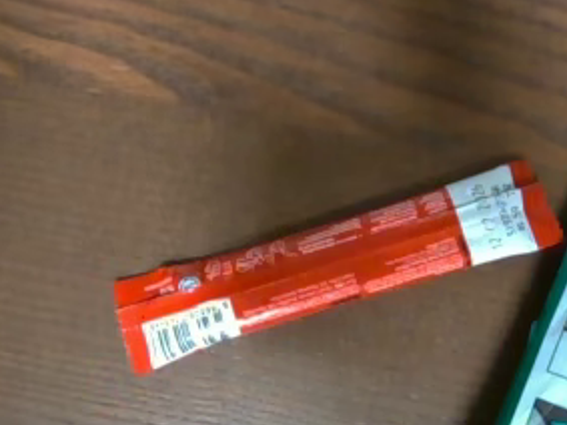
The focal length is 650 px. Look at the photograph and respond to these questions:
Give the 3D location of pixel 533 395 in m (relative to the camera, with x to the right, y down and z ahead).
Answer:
(0.080, 0.058, 0.196)

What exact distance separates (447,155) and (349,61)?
2.01 inches

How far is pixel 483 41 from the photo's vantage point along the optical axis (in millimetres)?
246

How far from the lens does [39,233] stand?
0.244 meters

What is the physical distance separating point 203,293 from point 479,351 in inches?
3.95

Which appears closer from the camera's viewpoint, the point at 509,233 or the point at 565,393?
the point at 565,393

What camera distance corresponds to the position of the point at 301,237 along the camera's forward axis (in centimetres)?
23.0

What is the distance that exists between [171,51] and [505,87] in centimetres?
12.6

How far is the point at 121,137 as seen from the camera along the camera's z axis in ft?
0.814

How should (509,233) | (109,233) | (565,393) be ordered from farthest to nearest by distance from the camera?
(109,233) > (509,233) > (565,393)

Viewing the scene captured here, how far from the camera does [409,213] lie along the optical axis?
226 mm

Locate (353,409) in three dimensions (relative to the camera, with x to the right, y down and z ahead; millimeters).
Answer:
(25, 70, 225)

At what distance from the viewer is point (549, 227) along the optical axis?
0.224 meters

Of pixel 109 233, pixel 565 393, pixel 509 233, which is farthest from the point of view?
pixel 109 233

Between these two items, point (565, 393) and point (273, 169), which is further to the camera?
point (273, 169)

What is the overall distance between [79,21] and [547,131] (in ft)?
0.591

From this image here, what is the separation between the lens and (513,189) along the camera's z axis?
0.226m

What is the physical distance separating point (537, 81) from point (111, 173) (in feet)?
0.533

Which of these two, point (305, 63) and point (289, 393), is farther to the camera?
point (305, 63)

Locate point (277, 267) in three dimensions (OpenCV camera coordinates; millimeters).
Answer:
(-1, 19, 227)

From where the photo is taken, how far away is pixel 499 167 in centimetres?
23.0

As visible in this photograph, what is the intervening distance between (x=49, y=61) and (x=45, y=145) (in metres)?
0.032

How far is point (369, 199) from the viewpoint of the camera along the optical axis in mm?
238
